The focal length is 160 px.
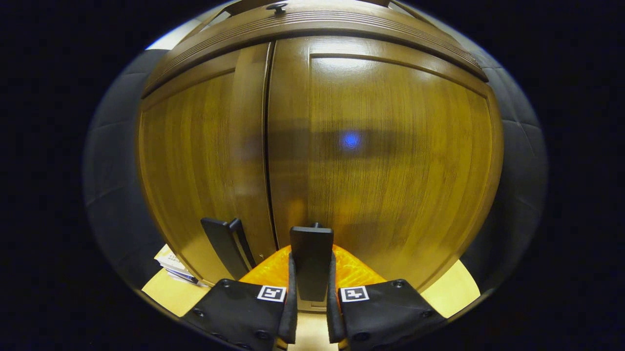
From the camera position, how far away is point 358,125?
10.8 cm

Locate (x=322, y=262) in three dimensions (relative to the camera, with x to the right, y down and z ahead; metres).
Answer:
(0.007, 0.077, 0.112)

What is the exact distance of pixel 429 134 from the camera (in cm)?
10.3

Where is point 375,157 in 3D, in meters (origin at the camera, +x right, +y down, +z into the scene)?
(0.049, -0.020, 0.116)

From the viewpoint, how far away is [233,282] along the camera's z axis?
6.4 cm

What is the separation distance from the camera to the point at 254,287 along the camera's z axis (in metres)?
0.064

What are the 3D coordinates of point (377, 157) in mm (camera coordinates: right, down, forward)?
(50, -20, 116)

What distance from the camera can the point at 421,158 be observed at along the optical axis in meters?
0.112

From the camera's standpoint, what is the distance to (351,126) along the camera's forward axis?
0.108 metres

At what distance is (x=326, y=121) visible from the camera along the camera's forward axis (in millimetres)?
109

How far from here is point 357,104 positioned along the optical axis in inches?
3.99

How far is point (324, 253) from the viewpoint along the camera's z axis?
110 millimetres
